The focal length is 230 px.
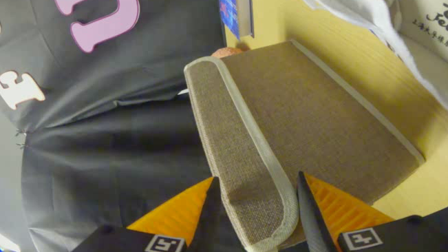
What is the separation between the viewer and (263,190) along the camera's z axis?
15.5cm

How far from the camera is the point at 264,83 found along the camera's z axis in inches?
9.44

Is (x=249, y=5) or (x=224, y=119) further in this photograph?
(x=249, y=5)

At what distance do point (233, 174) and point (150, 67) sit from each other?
0.88 m

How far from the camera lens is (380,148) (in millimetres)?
170

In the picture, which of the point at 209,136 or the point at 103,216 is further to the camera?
the point at 103,216

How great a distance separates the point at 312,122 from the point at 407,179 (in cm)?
14.9

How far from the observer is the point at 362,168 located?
16.0 centimetres

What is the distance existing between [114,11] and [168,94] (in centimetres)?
49.9

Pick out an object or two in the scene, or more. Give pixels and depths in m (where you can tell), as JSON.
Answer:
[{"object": "box", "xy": [294, 125], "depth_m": 0.198}, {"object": "white shoe", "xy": [418, 21]}]

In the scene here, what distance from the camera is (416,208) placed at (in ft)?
0.59

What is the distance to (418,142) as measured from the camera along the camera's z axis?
0.533 feet

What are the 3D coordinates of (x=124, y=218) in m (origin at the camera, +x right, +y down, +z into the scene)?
(-0.365, 0.386, 0.692)

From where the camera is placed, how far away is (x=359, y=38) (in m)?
0.19

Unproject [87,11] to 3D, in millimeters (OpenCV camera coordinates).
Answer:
(-544, -450, 631)

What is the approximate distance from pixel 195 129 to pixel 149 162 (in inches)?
9.36

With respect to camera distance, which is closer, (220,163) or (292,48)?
(220,163)

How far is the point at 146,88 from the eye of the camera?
1.00 metres
